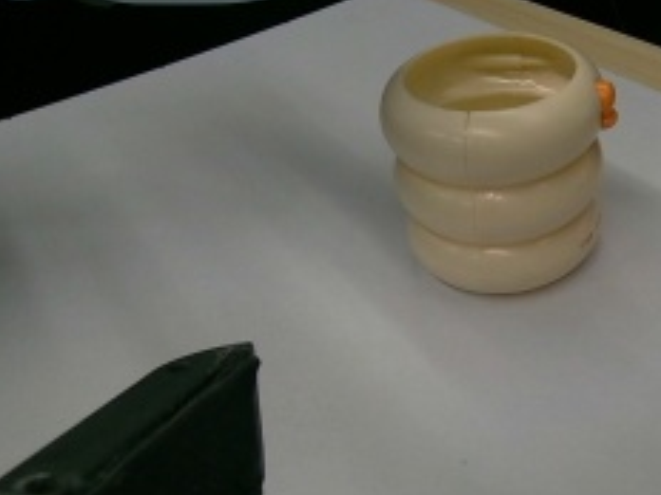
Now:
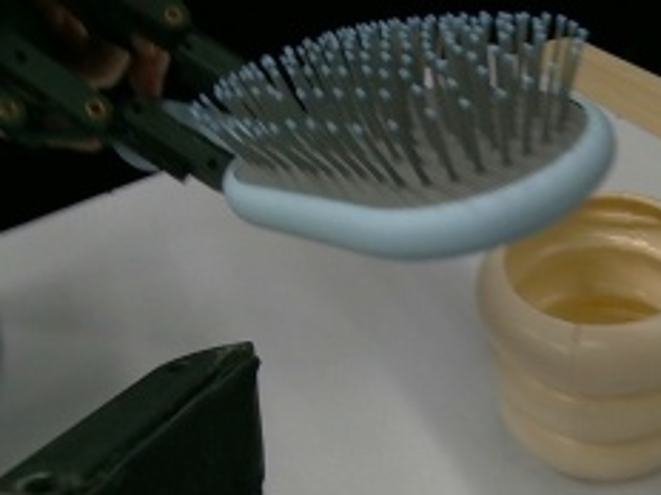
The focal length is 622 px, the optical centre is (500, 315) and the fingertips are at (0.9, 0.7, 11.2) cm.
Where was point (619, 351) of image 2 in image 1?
[505, 136]
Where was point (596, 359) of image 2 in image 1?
[486, 145]
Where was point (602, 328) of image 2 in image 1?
[490, 114]
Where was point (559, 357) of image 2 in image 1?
[455, 146]
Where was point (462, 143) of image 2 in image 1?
out of view
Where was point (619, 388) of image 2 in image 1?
[509, 174]
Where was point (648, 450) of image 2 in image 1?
[542, 256]
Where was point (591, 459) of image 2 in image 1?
[491, 266]
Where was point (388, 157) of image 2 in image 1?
out of view
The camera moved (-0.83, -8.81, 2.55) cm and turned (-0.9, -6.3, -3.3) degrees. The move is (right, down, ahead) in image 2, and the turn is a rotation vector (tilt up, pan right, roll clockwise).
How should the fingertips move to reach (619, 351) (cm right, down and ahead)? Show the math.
Same point in image 1: (505, 136)
Lens distortion: small
Corrected for the turn = (505, 136) rotated by (0.9, 6.3, 3.3) degrees = (585, 126)
Shift in y = 126 - 351 = -225 px
Pixels from centre = 126 - 315 = -189 px
Depth = (focal length * move down - pixels from centre * move ahead) / shift = (622 * (-8.81) - (-189) * 2.55) / (-225) = (-5479.82 - (-481.95)) / (-225) = -4997.87 / (-225) = 22.2 cm
Right of the camera = (x - centre x) * depth / focal length = (619 - 500) * 22.2 / 622 = 4.2 cm
Down from the camera = (y - centre y) * depth / focal length = (351 - 315) * 22.2 / 622 = 1.3 cm
Offset = (right, down, depth) - fingertips = (4.2, 1.3, 22.2) - (0.9, 0.7, 11.2) = (3.3, 0.6, 11.0) cm
Between the fingers? no
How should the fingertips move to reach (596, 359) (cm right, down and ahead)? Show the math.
Same point in image 1: (486, 145)
Lens distortion: small
Corrected for the turn = (486, 145) rotated by (0.9, 6.3, 3.3) degrees = (565, 135)
Shift in y = 135 - 359 = -224 px
Pixels from centre = 135 - 315 = -180 px
Depth = (focal length * move down - pixels from centre * move ahead) / shift = (622 * (-8.81) - (-180) * 2.55) / (-224) = (-5479.82 - (-459)) / (-224) = -5020.82 / (-224) = 22.4 cm
Right of the camera = (x - centre x) * depth / focal length = (596 - 500) * 22.4 / 622 = 3.5 cm
Down from the camera = (y - centre y) * depth / focal length = (359 - 315) * 22.4 / 622 = 1.6 cm
Offset = (right, down, depth) - fingertips = (3.5, 1.6, 22.4) - (0.9, 0.7, 11.2) = (2.6, 0.9, 11.2) cm
Between the fingers? no
